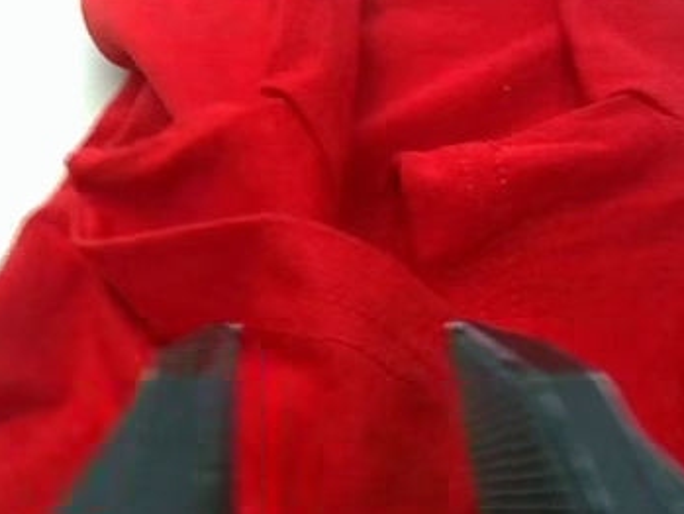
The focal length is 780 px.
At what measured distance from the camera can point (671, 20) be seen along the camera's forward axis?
181mm

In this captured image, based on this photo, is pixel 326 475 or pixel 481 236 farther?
pixel 481 236

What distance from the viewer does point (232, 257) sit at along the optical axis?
133 mm

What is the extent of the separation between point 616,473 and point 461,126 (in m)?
0.121

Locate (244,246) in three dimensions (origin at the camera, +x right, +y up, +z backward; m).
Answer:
(-0.017, 0.002, -0.134)

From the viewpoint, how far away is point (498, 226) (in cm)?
15.0

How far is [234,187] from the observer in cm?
14.6

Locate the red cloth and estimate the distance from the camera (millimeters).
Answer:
(457, 69), 190 millimeters

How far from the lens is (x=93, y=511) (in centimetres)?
6.2

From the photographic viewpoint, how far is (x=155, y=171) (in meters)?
0.149

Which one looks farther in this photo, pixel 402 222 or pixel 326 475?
pixel 402 222

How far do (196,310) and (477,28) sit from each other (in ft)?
0.365

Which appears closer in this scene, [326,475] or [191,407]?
[191,407]

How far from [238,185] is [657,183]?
7.9 centimetres

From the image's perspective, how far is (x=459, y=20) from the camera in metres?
0.203

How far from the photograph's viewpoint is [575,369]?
3.16 inches

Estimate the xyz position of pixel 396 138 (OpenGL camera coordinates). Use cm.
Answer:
(1.2, 2.7, -17.7)

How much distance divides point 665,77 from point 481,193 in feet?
0.168
